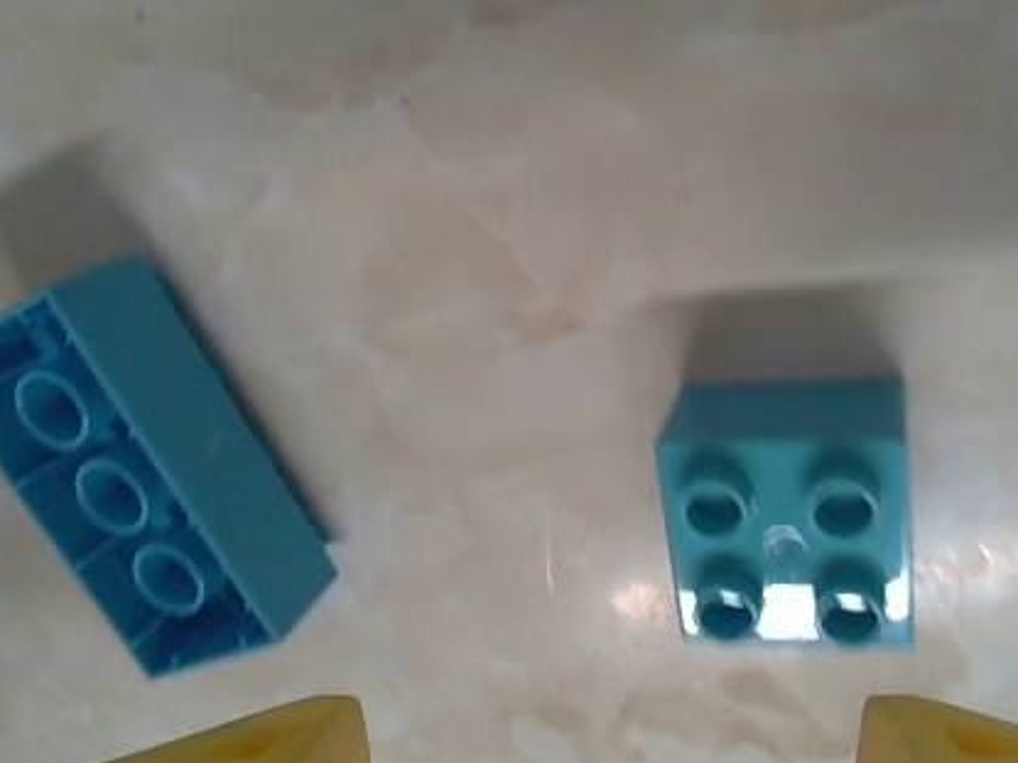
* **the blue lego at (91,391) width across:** 37 mm.
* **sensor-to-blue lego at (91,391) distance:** 144 mm.
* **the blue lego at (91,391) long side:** 62 mm.
